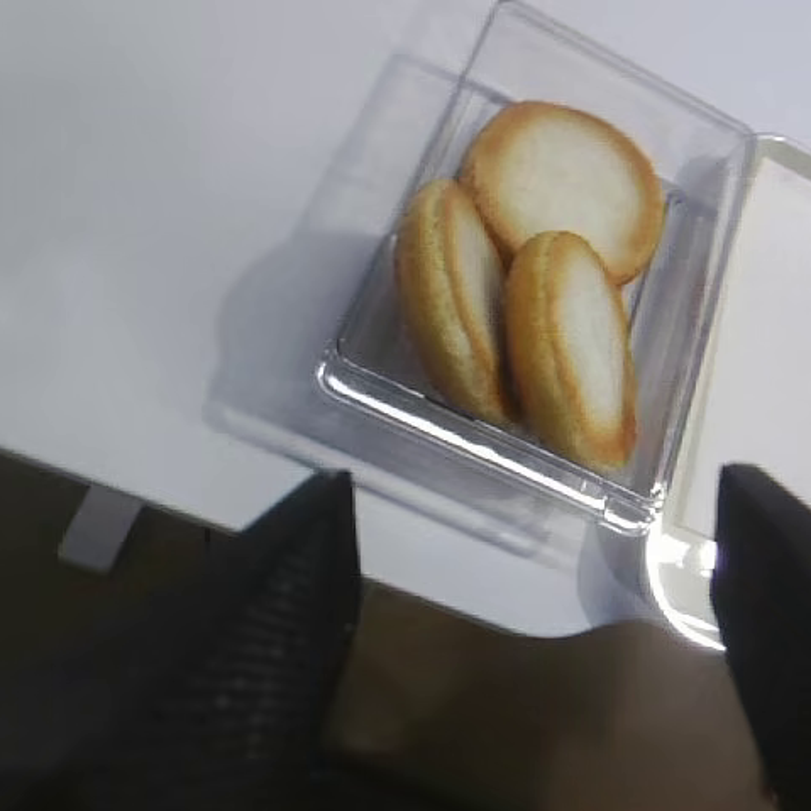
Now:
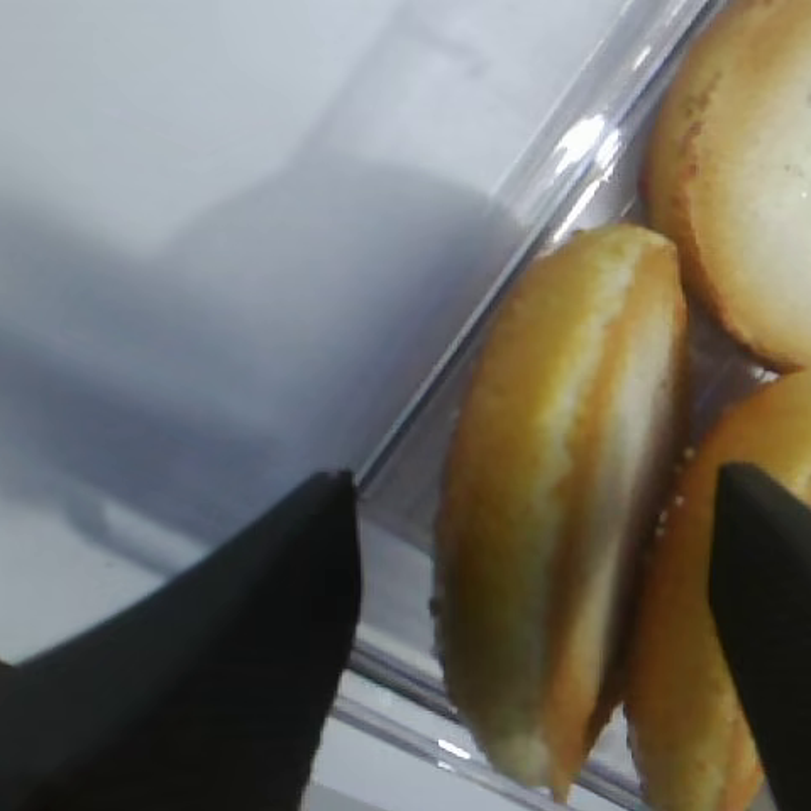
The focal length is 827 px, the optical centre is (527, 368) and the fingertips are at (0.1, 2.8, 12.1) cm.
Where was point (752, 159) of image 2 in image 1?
[503, 187]
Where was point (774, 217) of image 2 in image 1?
[524, 210]
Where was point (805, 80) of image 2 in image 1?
[515, 155]
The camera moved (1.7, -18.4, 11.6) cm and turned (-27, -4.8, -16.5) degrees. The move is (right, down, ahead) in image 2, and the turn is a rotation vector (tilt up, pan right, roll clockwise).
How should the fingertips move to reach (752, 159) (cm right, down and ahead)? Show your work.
In image 1: (503, 187)
Lens distortion: small
Corrected for the turn = (503, 187) rotated by (27, 4.8, 16.5) degrees = (709, -293)
Shift in y = -293 - 159 = -452 px
Pixels from centre = -293 - 368 = -661 px
Depth = (focal length * move down - pixels from centre * move ahead) / shift = (827 * (-18.4) - (-661) * 11.6) / (-452) = (-15216.8 - (-7667.6)) / (-452) = -7549.2 / (-452) = 16.7 cm
Right of the camera = (x - centre x) * depth / focal length = (752 - 527) * 16.7 / 827 = 4.5 cm
Down from the camera = (y - centre y) * depth / focal length = (159 - 368) * 16.7 / 827 = -4.2 cm
From the fingertips = (right, down, depth) - fingertips = (4.5, -4.2, 16.7) - (0.1, 2.8, 12.1) = (4.4, -7.0, 4.6) cm
Would closing now pinch that exact spot? no
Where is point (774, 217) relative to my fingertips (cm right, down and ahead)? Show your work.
In image 1: (524, 210)
Lens distortion: small
Corrected for the turn = (524, 210) rotated by (27, 4.8, 16.5) degrees = (724, -251)
Shift in y = -251 - 217 = -468 px
Pixels from centre = -251 - 368 = -619 px
Depth = (focal length * move down - pixels from centre * move ahead) / shift = (827 * (-18.4) - (-619) * 11.6) / (-468) = (-15216.8 - (-7180.4)) / (-468) = -8036.4 / (-468) = 17.2 cm
Right of the camera = (x - centre x) * depth / focal length = (774 - 527) * 17.2 / 827 = 5.1 cm
Down from the camera = (y - centre y) * depth / focal length = (217 - 368) * 17.2 / 827 = -3.1 cm
From the fingertips = (right, down, depth) - fingertips = (5.1, -3.1, 17.2) - (0.1, 2.8, 12.1) = (5.0, -5.9, 5.1) cm
Would closing now pinch that exact spot? no
